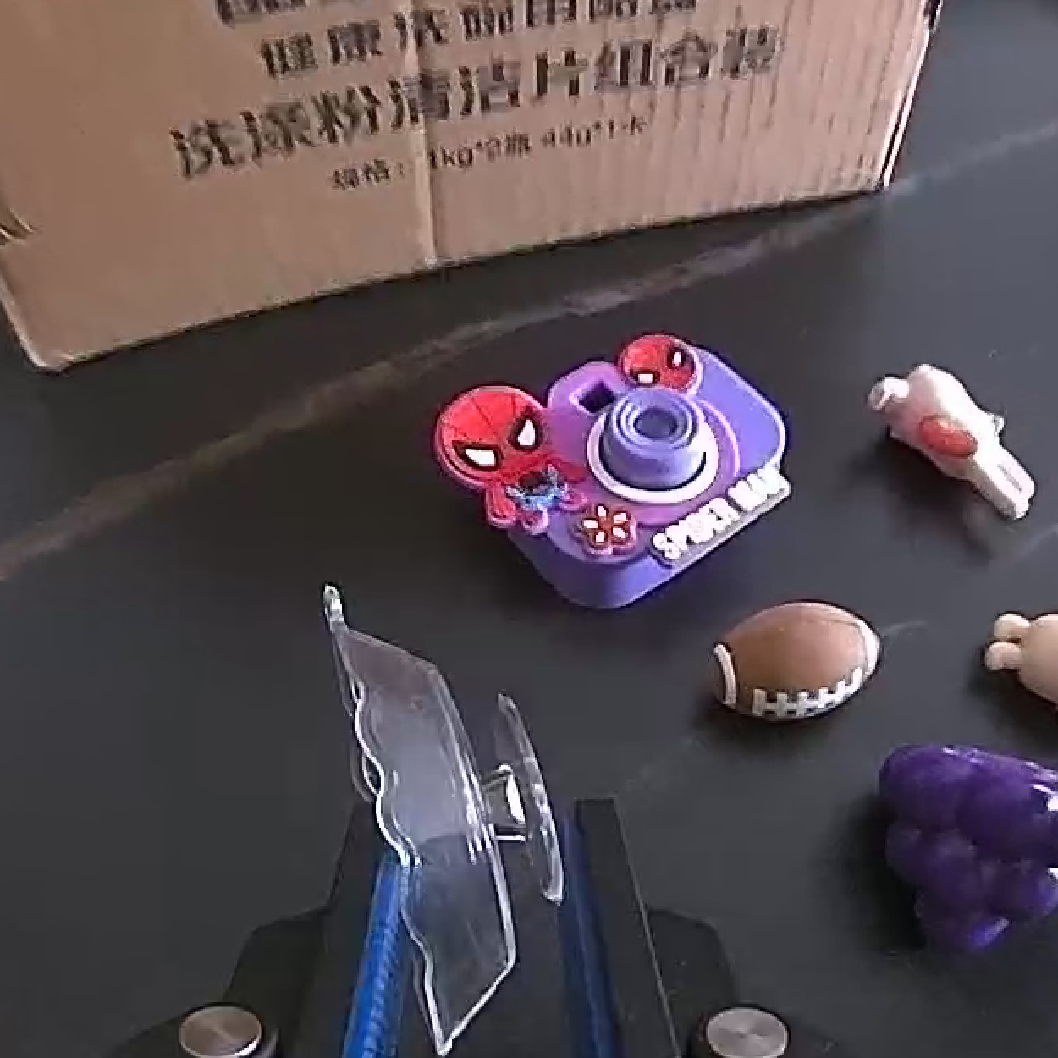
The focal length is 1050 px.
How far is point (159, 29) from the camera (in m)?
0.175
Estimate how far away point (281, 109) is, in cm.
20.1
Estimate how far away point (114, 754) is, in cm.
19.1
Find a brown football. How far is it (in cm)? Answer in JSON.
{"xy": [794, 661], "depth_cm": 17.4}
